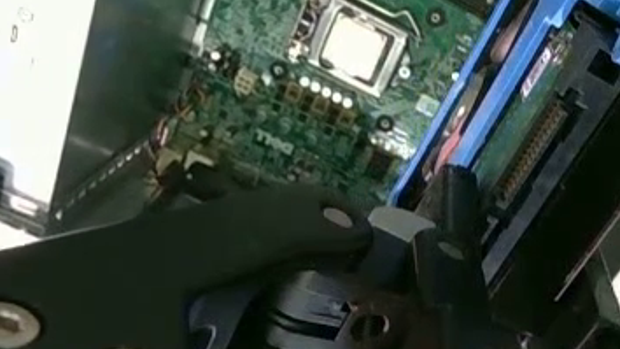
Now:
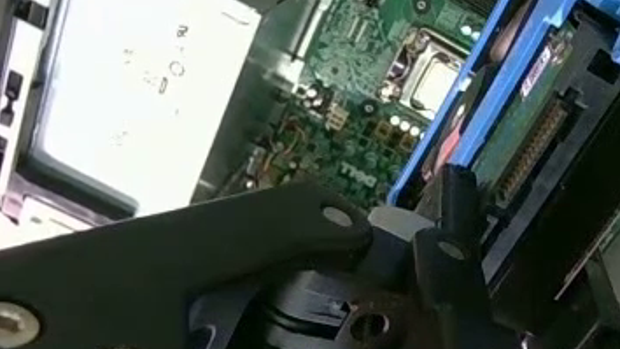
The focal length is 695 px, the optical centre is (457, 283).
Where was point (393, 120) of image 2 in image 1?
[302, 81]
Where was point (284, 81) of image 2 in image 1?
[191, 46]
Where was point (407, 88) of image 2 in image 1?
[314, 46]
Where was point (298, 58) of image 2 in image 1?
[202, 21]
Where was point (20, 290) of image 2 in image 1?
on the gripper
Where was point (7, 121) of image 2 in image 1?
out of view
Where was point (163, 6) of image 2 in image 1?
out of view
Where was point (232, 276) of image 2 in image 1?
on the gripper
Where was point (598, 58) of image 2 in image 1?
on the gripper
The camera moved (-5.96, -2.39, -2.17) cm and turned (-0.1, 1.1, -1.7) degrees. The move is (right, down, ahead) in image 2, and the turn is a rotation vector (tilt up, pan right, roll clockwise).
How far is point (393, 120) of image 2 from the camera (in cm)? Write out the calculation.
In image 1: (302, 81)
Lens distortion: small
Corrected for the turn = (302, 81) rotated by (0.1, -1.1, 1.7) degrees = (294, 74)
Parallax in x = 294 - 393 = -99 px
Pixels from centre = 294 - 457 = -163 px
Depth = (focal length · move right - pixels from centre · move ahead) / parallax = (695 · (-5.96) - (-163) · (-2.17)) / (-99) = (-4142.2 - 353.71) / (-99) = -4495.91 / (-99) = 45.4 cm
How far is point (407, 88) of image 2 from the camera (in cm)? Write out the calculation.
In image 1: (314, 46)
Lens distortion: small
Corrected for the turn = (314, 46) rotated by (0.1, -1.1, 1.7) degrees = (307, 39)
Parallax in x = 307 - 407 = -100 px
Pixels from centre = 307 - 457 = -150 px
Depth = (focal length · move right - pixels from centre · move ahead) / parallax = (695 · (-5.96) - (-150) · (-2.17)) / (-100) = (-4142.2 - 325.5) / (-100) = -4467.7 / (-100) = 44.7 cm
